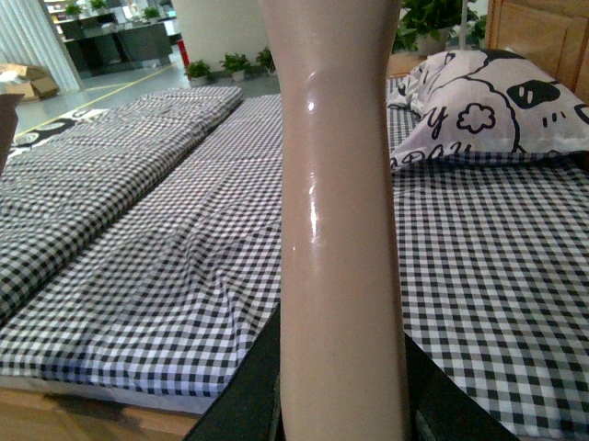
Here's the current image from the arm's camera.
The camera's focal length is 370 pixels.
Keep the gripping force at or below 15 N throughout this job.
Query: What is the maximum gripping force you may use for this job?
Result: 15 N
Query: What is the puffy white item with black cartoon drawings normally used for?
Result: Resting your head on
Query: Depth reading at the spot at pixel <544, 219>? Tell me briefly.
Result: The spot at pixel <544, 219> sits about 63.9 cm away.
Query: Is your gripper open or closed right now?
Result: I can't tell for sure from this view.
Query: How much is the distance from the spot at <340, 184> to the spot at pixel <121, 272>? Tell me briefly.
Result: My estimate is 71.2 cm.
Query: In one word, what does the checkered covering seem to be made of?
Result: Fabric
